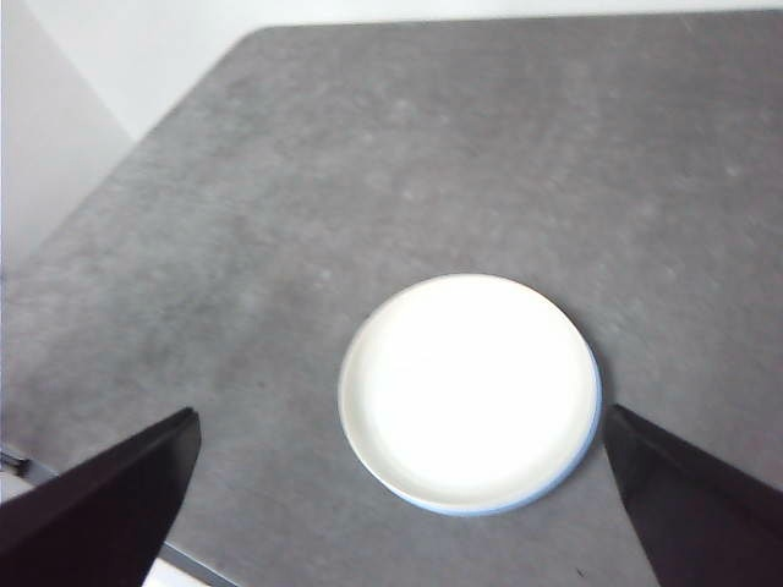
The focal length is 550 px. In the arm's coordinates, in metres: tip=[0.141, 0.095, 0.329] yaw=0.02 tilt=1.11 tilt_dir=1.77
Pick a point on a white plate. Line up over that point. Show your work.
White plate: at (469, 400)
Going straight down, the gripper lands: below the picture
Gap right in the picture ~ -0.045 m
Gap up in the picture ~ 0.173 m
Picture right, in the arm's axes = (cos(yaw), sin(yaw)) = (cos(0.02), sin(0.02)) = (1.000, 0.020)
Picture up, in the arm's axes = (-sin(yaw), cos(yaw)) = (-0.020, 1.000)
Move = gap right * picture right + gap up * picture up = -0.045 * (1.000, 0.020) + 0.173 * (-0.020, 1.000) = (-0.048, 0.172) m
New position = tip + move = (0.141, 0.095) + (-0.048, 0.172) = (0.093, 0.267) m
Length of the move = sqrt((-0.048)**2 + 0.172**2) = 0.179 m
Lined up before the move (within 0.02 m)? 0.179 >= 0.02, so no
